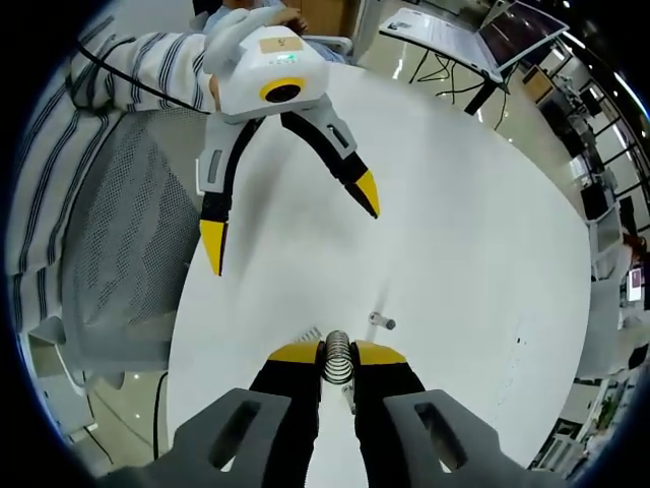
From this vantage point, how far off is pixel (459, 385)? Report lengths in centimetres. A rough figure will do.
25 centimetres.

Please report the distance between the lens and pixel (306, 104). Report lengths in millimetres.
138 millimetres.

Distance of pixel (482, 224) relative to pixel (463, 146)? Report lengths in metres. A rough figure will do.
0.17 metres.

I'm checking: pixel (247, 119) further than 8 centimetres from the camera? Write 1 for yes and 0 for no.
1

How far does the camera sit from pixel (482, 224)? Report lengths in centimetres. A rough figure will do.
31 centimetres.

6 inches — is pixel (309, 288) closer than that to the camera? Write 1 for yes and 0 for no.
0

